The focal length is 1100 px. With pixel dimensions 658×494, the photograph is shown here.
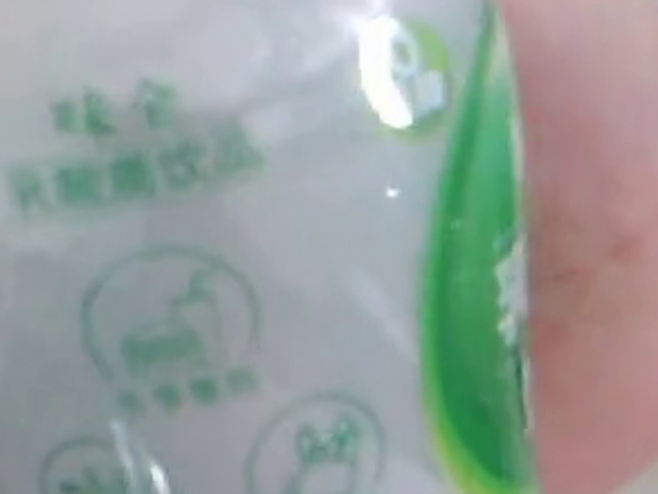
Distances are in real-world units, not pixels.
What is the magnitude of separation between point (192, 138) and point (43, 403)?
0.023 meters

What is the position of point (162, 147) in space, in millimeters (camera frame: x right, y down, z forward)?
(-12, -7, 80)

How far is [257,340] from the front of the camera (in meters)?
0.084

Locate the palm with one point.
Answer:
(609, 232)

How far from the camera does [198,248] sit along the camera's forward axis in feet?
0.267

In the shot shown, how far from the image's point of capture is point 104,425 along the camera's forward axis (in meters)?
0.084

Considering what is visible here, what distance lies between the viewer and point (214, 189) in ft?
0.265

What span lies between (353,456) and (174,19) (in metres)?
0.036

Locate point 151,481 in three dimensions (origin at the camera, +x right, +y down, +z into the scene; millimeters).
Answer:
(-14, 18, 85)

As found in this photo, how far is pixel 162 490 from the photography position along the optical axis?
8.5 centimetres

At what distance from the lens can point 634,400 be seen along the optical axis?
136mm

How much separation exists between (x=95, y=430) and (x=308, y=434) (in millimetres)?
16

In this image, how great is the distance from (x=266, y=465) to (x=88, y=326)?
17 mm

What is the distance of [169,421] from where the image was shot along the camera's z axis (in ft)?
0.276

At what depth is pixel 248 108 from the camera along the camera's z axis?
0.081m

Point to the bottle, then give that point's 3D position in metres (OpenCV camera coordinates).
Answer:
(230, 346), at (-0.007, 0.008, 0.083)
